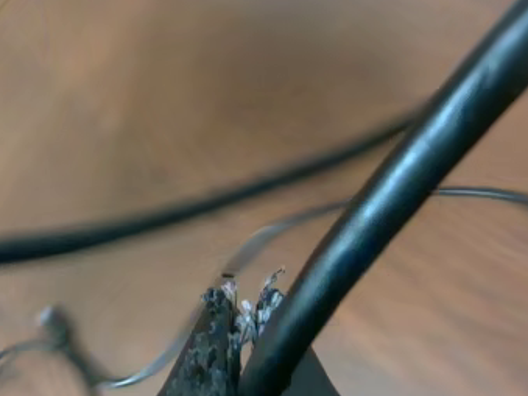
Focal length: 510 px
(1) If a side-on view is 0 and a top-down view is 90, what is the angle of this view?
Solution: 51 degrees
